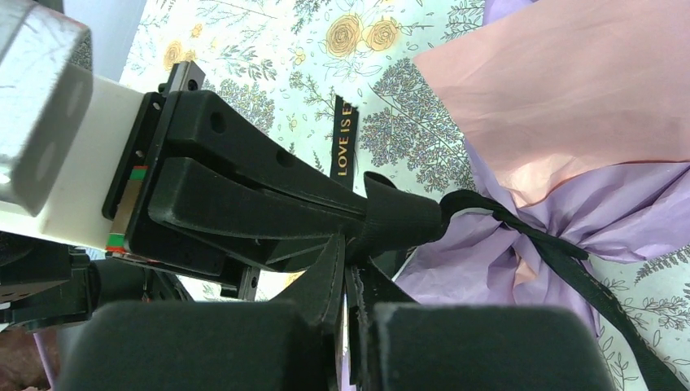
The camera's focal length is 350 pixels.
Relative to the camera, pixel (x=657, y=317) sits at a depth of 19.5 centimetres.
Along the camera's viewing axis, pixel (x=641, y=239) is 16.7 centimetres out.
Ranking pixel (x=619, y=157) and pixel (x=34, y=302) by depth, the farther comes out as pixel (x=34, y=302).
